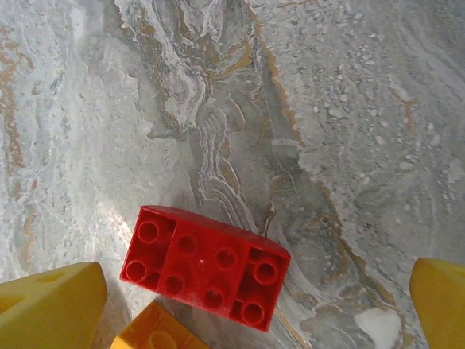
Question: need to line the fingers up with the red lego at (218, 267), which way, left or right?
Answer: The red lego at (218, 267)? left.

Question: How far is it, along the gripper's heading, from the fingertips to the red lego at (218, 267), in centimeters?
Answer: The red lego at (218, 267) is 2 centimeters ahead.

